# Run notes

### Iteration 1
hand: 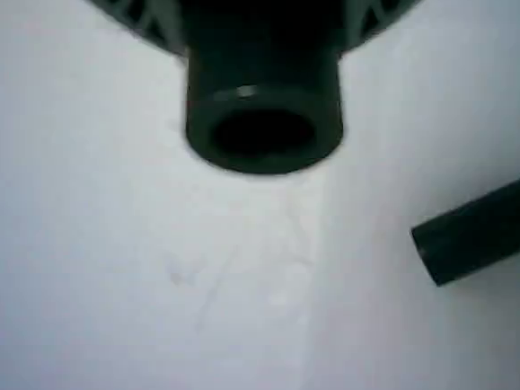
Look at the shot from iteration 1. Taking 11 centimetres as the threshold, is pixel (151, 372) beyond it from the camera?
yes
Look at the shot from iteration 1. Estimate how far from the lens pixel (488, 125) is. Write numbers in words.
twenty-nine centimetres

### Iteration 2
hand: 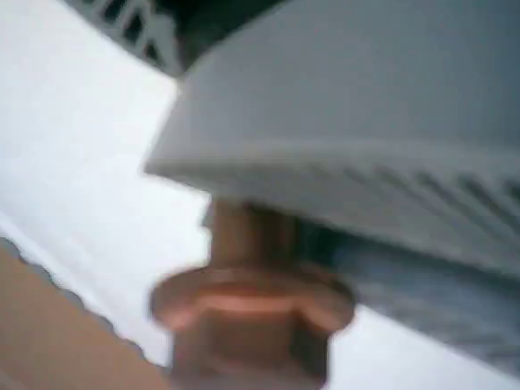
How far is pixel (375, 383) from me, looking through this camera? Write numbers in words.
twenty-four centimetres
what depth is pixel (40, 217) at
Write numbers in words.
twenty-five centimetres
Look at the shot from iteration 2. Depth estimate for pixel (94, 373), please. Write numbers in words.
twenty centimetres
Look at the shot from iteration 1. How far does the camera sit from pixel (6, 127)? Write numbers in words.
twenty-five centimetres
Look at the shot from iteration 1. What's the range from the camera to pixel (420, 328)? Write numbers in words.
twenty-eight centimetres
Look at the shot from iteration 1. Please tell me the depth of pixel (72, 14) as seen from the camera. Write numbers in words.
twenty-six centimetres
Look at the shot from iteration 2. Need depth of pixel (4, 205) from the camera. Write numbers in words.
twenty-five centimetres
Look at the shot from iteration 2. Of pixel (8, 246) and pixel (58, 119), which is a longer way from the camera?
pixel (58, 119)
